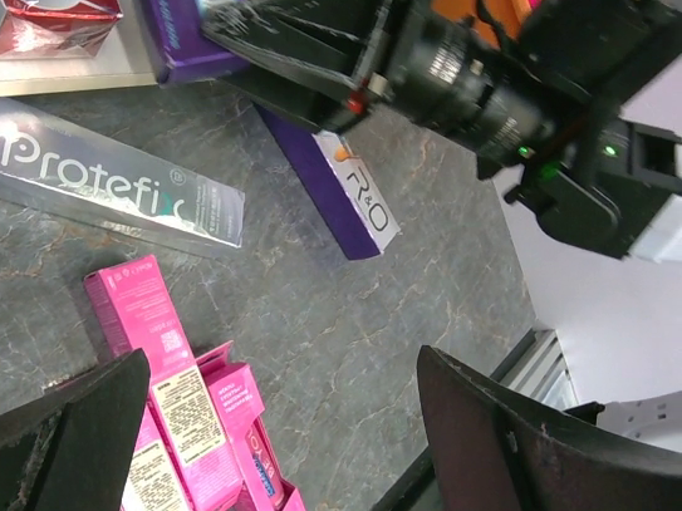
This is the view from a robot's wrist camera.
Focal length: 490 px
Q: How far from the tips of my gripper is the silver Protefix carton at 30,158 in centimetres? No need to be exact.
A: About 20 centimeters.
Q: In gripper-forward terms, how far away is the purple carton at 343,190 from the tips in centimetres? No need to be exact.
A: About 27 centimeters.
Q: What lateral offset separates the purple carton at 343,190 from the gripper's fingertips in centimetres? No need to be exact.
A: Right: 5 centimeters.
